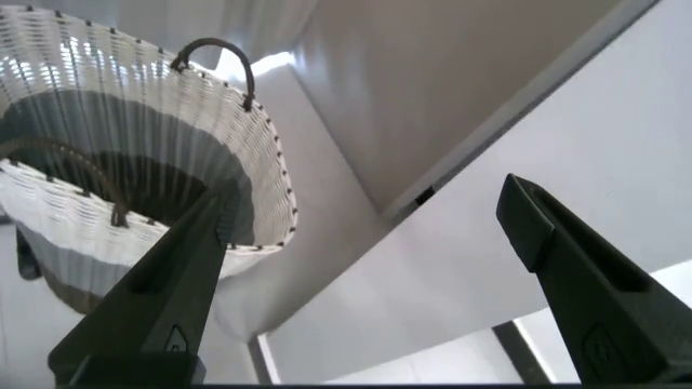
Q: Of the two, the spot at [280, 84] and the spot at [391, 30], which one is farther back? Tell me briefly.
A: Looks like the spot at [280, 84].
Q: In this picture, how far from the camera is the spot at [410, 285]? Tell me briefly.
A: The camera is 35.4 cm from the spot at [410, 285].
Q: What's the camera's distance to the spot at [43, 347]? Tell me briefly.
A: 65.4 cm.
Q: Could you check if the spot at [510, 53] is closer to the camera than 100 cm? Return a boolean.
A: true
Q: What is the distance between the camera and the spot at [374, 162]? Tell me briefly.
A: Roughly 119.9 cm from the viewpoint.
Q: Is the spot at [304, 134] less than 200 cm out from the lens? Return a boolean.
A: true
Q: Please determine how far apart the spot at [304, 134] and the spot at [410, 285] are. Tell me briefly.
A: Close to 94.8 cm.
